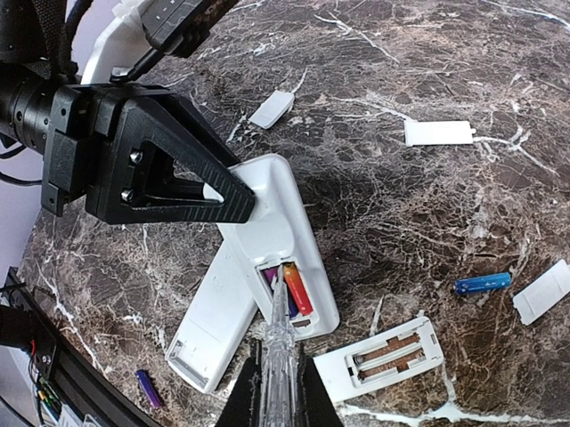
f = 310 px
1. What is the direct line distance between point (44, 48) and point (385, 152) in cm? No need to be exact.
Around 27 cm
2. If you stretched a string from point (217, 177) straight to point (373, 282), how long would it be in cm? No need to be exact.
Around 14 cm
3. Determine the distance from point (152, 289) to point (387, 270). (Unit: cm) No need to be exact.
Around 23 cm
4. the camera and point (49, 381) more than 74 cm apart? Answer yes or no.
No
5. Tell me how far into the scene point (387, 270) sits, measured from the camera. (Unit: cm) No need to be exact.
Around 21 cm
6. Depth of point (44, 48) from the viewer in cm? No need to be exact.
Around 13 cm
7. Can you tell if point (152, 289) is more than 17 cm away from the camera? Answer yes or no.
Yes
